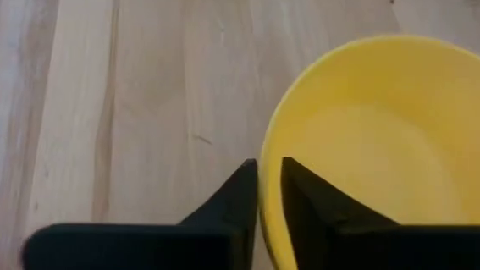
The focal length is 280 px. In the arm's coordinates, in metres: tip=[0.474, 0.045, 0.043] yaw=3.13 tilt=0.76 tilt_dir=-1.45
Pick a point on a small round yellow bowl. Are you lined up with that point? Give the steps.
Small round yellow bowl: at (383, 146)
Where the gripper would land if lowered vertically: (269, 186)
Offset right in the picture ~ 0.057 m
Offset up in the picture ~ 0.015 m
Picture right, in the arm's axes = (cos(yaw), sin(yaw)) = (cos(3.13), sin(3.13)) = (-1.000, 0.012)
Picture up, in the arm's axes = (-sin(yaw), cos(yaw)) = (-0.012, -1.000)
Move = offset right * picture right + offset up * picture up = 0.057 * (-1.000, 0.012) + 0.015 * (-0.012, -1.000) = (-0.057, -0.014) m
New position = tip + move = (0.474, 0.045) + (-0.057, -0.014) = (0.417, 0.031) m
Distance to move = sqrt((-0.057)**2 + (-0.014)**2) = 0.059 m
Lined up (within 0.02 m)? 0.059 >= 0.02, so no
